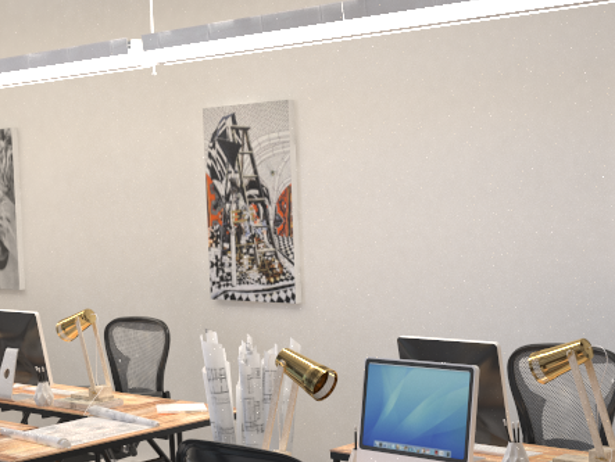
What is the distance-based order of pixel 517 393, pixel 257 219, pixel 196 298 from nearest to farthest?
1. pixel 517 393
2. pixel 257 219
3. pixel 196 298

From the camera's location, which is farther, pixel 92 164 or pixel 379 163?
pixel 92 164

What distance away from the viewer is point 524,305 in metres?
6.16

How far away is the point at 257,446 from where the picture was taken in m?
5.57

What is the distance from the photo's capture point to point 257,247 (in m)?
7.36

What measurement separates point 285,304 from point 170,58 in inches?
87.8

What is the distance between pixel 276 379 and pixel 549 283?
2.05 meters

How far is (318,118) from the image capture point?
23.1ft

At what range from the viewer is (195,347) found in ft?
25.8

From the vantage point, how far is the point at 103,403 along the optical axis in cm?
629

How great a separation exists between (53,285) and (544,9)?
216 inches

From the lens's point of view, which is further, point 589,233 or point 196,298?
point 196,298

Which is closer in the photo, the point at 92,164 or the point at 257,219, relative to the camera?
the point at 257,219

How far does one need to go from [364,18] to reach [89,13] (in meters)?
4.13

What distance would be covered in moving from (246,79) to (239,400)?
7.67 ft

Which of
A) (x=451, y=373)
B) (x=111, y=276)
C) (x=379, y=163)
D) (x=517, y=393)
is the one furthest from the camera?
(x=111, y=276)

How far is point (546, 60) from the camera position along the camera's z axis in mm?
6007

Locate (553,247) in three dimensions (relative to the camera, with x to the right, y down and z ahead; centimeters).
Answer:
(121, 8, 603)

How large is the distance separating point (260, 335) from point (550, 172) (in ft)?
7.40

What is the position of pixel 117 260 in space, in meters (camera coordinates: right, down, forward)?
(-1.28, 0.20, 8.35)

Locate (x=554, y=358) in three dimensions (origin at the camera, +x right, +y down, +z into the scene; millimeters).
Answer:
(912, 471, 4510)

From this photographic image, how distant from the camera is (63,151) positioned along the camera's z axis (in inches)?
342

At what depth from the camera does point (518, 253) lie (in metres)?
6.17
